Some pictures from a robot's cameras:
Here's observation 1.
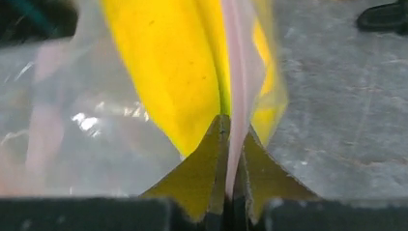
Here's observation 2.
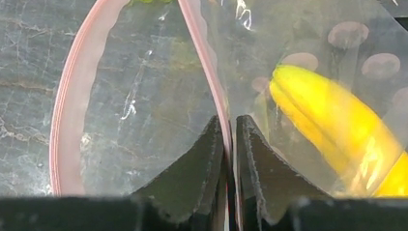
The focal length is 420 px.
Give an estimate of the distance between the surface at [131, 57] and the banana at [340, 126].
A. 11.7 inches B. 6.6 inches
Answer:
B
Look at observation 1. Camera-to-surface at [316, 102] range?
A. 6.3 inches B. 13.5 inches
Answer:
B
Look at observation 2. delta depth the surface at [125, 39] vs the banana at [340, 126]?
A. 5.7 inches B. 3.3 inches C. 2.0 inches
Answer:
C
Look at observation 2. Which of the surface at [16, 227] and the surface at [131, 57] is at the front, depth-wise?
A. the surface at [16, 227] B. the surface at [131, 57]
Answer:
A
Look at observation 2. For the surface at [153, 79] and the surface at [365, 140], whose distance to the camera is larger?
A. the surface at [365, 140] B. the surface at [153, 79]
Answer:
B
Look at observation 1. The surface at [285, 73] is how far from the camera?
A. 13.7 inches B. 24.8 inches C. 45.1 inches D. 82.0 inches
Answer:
A
